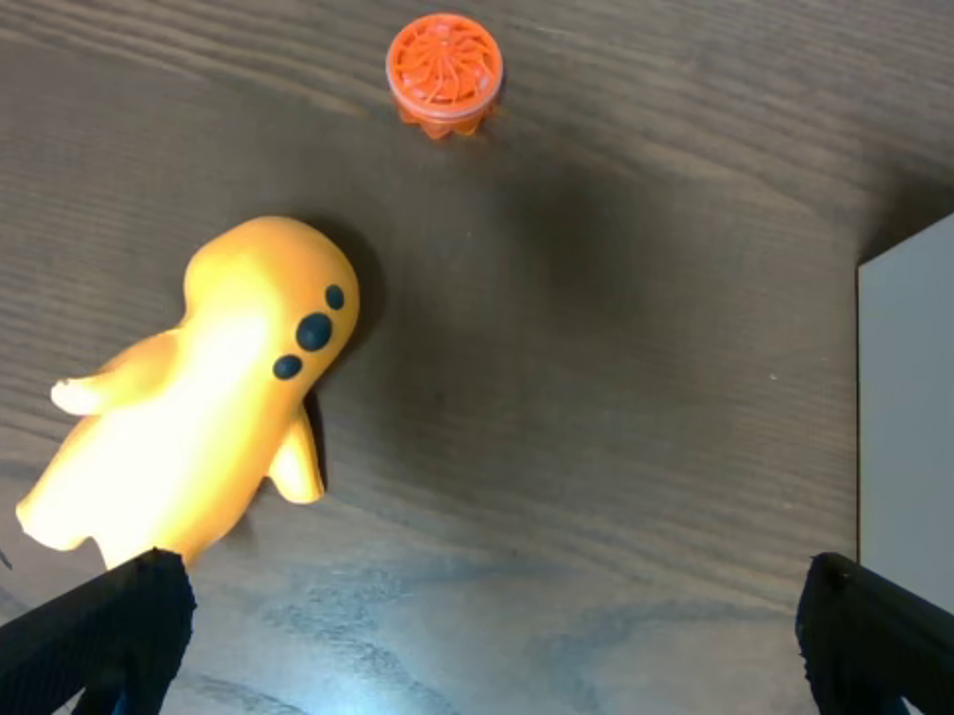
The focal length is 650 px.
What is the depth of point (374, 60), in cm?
31.0
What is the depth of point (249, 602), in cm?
25.5
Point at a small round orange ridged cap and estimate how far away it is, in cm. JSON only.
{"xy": [444, 52], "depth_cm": 28.4}
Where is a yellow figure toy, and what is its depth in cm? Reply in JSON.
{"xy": [191, 428], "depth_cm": 21.0}
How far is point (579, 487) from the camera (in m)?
0.273
